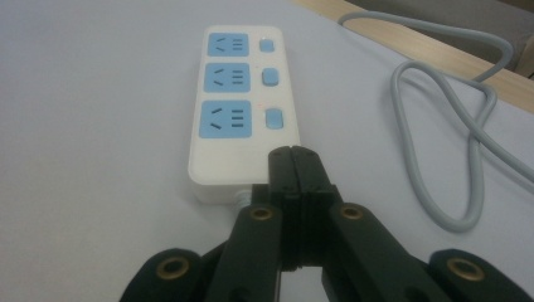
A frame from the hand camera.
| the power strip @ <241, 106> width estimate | 7.0 cm |
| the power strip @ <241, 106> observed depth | 19.4 cm |
